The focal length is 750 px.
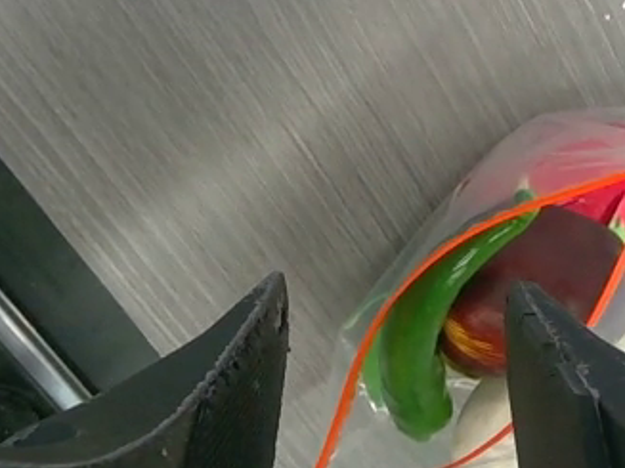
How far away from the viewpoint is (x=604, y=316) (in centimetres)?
26.1

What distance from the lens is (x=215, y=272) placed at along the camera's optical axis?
0.39 m

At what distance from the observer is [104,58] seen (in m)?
0.36

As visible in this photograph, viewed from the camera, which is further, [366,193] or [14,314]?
[366,193]

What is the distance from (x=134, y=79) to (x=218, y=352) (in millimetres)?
280

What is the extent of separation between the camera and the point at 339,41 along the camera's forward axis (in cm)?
38.8

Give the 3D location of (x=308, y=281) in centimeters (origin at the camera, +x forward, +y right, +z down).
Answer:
(40.6, -0.1, 2.5)

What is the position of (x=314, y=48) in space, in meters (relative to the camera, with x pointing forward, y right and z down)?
(0.386, 0.001, -0.095)

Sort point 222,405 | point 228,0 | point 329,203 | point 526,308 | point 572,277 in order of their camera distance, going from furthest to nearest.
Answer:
1. point 329,203
2. point 228,0
3. point 572,277
4. point 526,308
5. point 222,405

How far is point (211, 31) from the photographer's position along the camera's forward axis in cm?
37.2

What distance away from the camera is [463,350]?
0.29m

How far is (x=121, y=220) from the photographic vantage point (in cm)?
37.7

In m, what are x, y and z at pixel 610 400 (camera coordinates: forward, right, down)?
(0.085, 0.035, 0.020)

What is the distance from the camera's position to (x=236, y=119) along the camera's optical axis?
382 millimetres

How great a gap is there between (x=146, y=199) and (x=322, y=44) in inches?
4.61

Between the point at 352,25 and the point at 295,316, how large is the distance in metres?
0.16

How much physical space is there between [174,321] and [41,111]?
11.8 centimetres

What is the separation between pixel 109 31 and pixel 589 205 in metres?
0.23

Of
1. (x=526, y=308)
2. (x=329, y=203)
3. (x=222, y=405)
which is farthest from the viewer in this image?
(x=329, y=203)

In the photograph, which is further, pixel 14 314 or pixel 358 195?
pixel 358 195

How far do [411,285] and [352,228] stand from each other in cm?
12.9

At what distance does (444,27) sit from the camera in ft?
1.32
